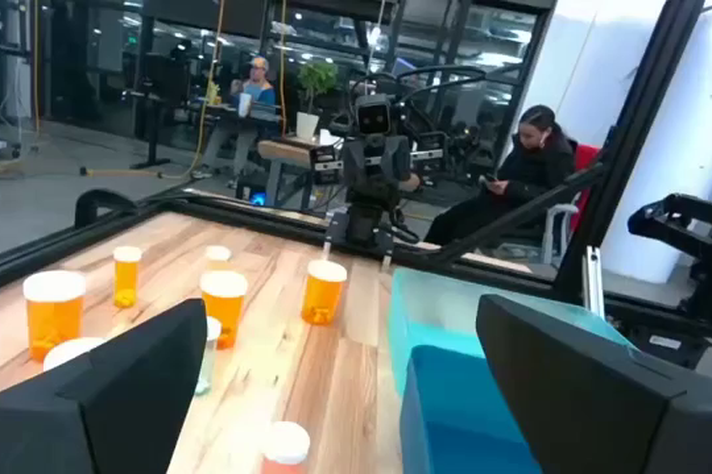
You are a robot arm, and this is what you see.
1. Q: how far are the fingertips from the small white cap near (289, 441)?
(a) 16.2 centimeters
(b) 22.9 centimeters
(c) 11.5 centimeters
a
2. Robot, is the round white cap near (52, 287) under 41 centimeters from your finger tips?
(a) No
(b) Yes
b
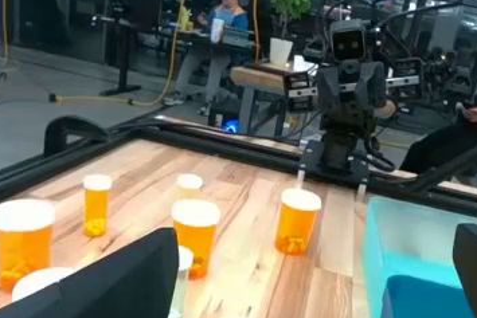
3. Q: how far are the fingertips from the round white cap near (20, 216)?
(a) 57.0 centimeters
(b) 31.0 centimeters
b
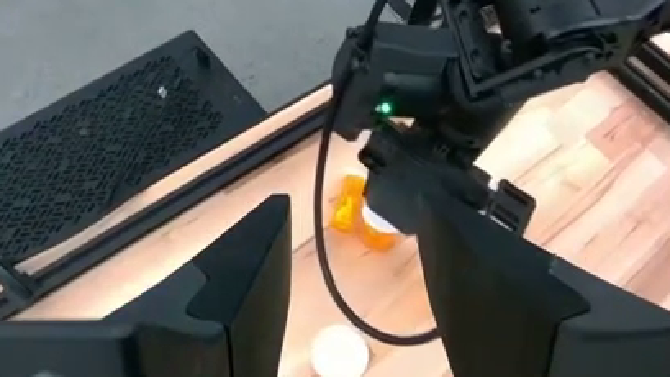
4. Q: how far are the fingertips from the white cap near (339, 346)?
(a) 36.0 centimeters
(b) 52.5 centimeters
a
